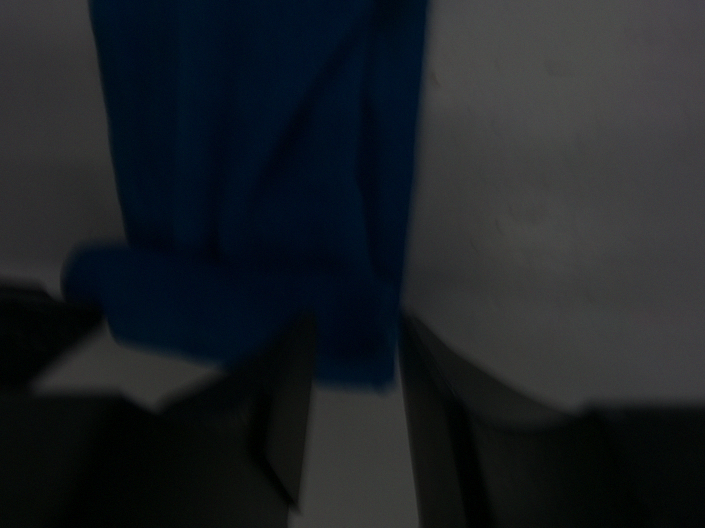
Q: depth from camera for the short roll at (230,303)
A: 0.183 meters
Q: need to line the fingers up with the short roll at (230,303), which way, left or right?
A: left
